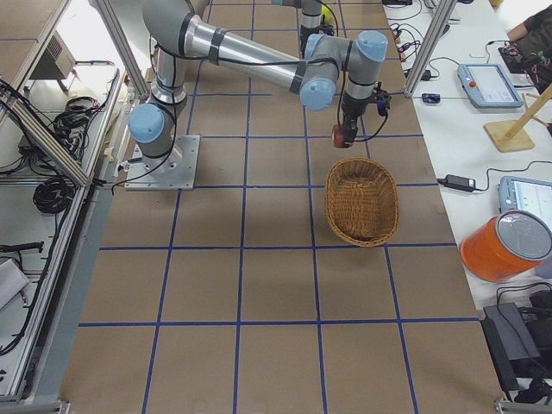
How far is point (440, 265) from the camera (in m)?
1.029
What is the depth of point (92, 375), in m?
0.878
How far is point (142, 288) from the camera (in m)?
1.001
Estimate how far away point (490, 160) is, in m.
1.331
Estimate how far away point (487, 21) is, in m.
1.829
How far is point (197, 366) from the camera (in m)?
0.891
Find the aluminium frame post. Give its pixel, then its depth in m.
(442, 18), 1.101 m
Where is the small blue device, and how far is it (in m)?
(426, 97), 1.494 m
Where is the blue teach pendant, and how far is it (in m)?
(487, 85), 1.514 m
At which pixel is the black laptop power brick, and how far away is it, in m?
(464, 184), 1.248 m
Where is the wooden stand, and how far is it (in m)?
(507, 135), 1.376 m
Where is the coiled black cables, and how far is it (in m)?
(52, 195), 1.992 m
